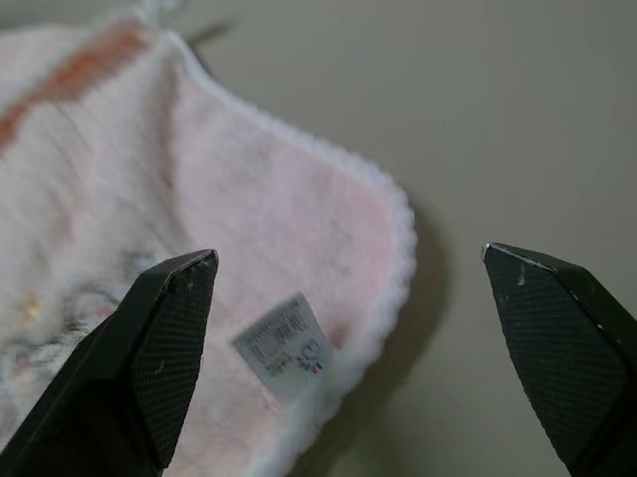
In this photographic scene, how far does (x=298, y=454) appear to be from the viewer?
11.2 centimetres

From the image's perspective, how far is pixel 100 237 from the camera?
164mm

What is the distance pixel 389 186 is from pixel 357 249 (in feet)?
0.107

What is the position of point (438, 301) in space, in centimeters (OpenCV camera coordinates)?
(4.3, 2.3, 13.7)

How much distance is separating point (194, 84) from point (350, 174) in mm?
117

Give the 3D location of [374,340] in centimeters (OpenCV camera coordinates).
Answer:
(2.0, 3.4, 13.0)

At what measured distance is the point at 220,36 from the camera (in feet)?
0.837

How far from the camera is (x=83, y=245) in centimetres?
16.3

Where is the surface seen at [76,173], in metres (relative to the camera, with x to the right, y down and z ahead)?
(-0.113, -0.030, 0.184)

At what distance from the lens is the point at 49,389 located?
5.8 centimetres

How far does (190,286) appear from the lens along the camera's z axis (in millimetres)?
83

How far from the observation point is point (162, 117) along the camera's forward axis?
0.690 feet

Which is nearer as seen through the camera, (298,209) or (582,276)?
(582,276)

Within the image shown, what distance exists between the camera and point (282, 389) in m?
0.116

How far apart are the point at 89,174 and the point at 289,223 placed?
10.0 cm

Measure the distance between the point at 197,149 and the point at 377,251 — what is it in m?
0.104

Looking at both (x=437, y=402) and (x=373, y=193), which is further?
(x=373, y=193)

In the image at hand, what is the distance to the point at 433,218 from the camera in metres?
0.157

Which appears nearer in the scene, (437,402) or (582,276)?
(582,276)

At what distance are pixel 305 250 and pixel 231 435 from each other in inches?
2.73

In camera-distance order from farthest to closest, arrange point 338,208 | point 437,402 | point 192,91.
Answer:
point 192,91 > point 338,208 > point 437,402

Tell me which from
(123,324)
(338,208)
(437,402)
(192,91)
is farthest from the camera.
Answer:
(192,91)

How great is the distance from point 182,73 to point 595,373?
24.4 centimetres
